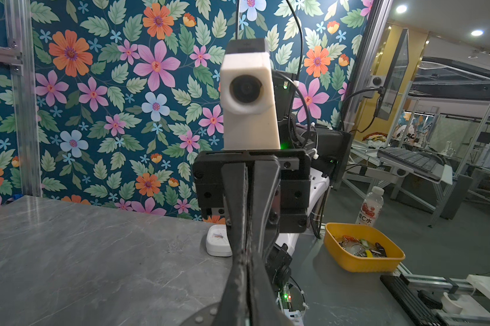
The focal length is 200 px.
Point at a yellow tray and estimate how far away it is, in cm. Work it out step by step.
Pixel: (354, 263)
Edges: (325, 245), (403, 252)
Size in the image = √((403 - 325)² + (252 - 245)²) = 78 px
Physical size ≈ 25.6 cm
Distance = focal length · physical size / size in the image = 200 · 25.6 / 78 = 65.6 cm
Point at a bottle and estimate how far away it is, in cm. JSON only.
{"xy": [372, 205], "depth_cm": 79.6}
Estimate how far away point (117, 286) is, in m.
0.439
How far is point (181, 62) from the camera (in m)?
0.625
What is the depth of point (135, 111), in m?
0.656
